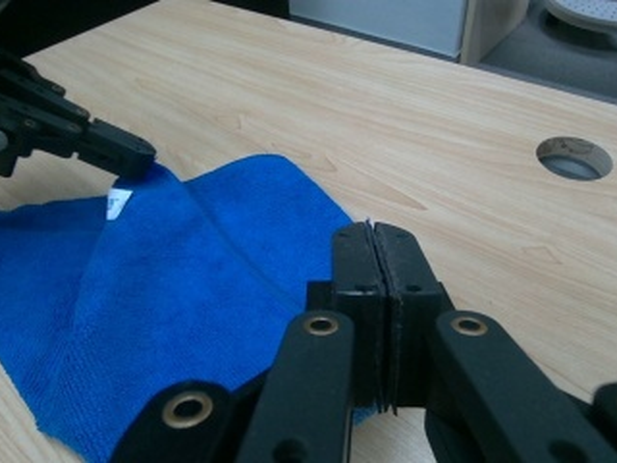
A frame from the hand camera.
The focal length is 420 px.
Q: What's the camera depth reading for the cloth @ x=176, y=280 (centimetres)?
A: 24.4 centimeters
Q: How far does the camera sit from pixel x=247, y=35 (centimetres)?
A: 47.5 centimeters
Q: What is the depth value of pixel x=107, y=87 (centimetres)?
A: 42.4 centimeters
Q: whats closer to the camera pixel x=164, y=137 or pixel x=37, y=91
A: pixel x=37, y=91
Q: Does pixel x=509, y=319 lie farther from the camera than pixel x=548, y=35?
A: no
Q: How far into the scene is pixel x=425, y=238, counting from the camera (centimetres)?
A: 25.1 centimeters
Q: How far is it from the cloth @ x=176, y=280 over to pixel x=509, y=319 (centimetres)?
A: 18.3 centimeters
